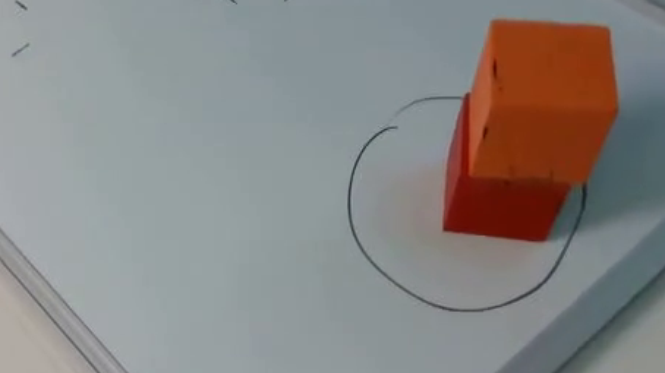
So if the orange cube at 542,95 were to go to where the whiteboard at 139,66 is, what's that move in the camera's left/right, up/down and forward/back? 18.3 cm to the left, then 4.4 cm up, then 16.9 cm forward
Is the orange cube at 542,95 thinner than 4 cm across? no
